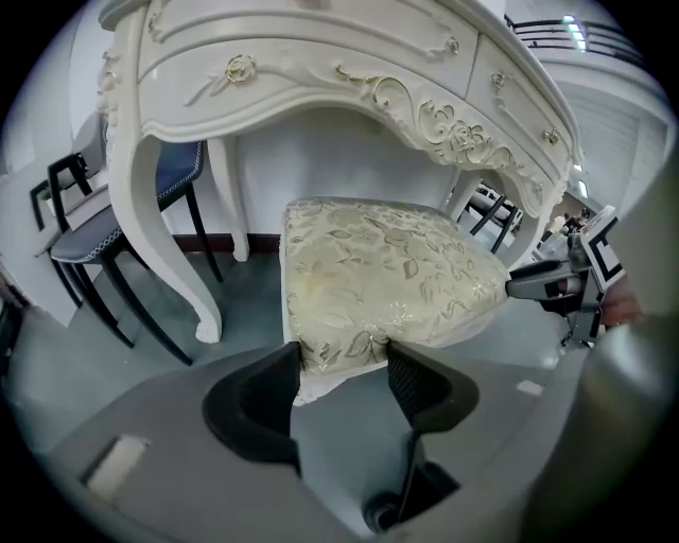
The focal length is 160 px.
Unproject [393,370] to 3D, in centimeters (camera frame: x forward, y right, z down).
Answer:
(8.2, 2.9, 5.9)

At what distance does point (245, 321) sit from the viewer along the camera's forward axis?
0.482 meters

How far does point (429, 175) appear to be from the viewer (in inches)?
22.17

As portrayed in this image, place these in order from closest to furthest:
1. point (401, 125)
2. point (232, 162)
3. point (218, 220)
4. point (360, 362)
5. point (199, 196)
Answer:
point (360, 362) < point (401, 125) < point (232, 162) < point (199, 196) < point (218, 220)

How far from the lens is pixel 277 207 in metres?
0.587

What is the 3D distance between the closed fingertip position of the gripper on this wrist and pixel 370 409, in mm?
451

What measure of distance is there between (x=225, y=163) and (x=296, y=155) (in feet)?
0.748

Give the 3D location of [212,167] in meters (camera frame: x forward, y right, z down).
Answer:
(0.352, -0.391, -0.309)

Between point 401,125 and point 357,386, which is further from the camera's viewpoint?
point 357,386

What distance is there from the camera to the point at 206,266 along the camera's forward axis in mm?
594

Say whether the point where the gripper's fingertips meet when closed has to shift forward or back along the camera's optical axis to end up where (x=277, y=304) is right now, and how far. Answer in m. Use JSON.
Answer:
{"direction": "forward", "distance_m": 0.444}

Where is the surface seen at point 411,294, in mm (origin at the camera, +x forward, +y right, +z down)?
(105, 47, 17)

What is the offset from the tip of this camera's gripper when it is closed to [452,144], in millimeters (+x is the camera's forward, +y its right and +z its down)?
(36, 129, -210)

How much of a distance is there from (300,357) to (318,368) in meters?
0.012

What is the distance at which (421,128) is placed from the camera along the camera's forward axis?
13.7 centimetres

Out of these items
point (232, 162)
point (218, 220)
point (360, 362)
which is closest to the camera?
point (360, 362)

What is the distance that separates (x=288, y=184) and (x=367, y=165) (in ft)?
0.975

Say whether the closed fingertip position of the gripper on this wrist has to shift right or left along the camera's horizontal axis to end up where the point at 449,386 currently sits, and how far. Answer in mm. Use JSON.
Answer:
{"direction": "right", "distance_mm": 28}

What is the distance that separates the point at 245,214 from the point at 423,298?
702mm

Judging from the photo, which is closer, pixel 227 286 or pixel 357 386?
pixel 357 386

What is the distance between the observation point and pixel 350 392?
40.4 centimetres

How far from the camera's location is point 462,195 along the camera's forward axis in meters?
0.557

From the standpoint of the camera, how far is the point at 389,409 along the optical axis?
1.242 feet

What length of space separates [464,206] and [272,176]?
800 millimetres

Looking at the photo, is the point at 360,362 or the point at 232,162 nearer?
the point at 360,362

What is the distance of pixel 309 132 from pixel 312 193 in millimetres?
219

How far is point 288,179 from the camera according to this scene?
0.518m
